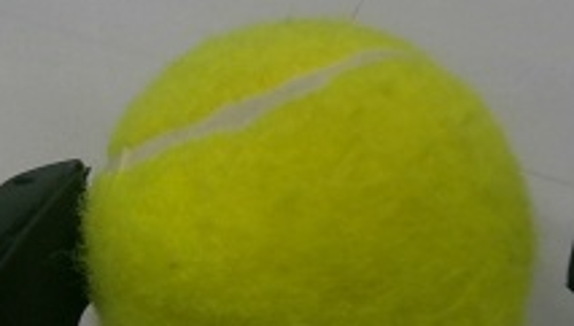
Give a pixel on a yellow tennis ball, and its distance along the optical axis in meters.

311,241, 0.064 m

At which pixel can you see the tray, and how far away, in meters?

I don't see any tray in this image.

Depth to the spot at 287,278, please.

0.064 m

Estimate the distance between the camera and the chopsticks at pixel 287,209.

No chopsticks in view, so I can't say.

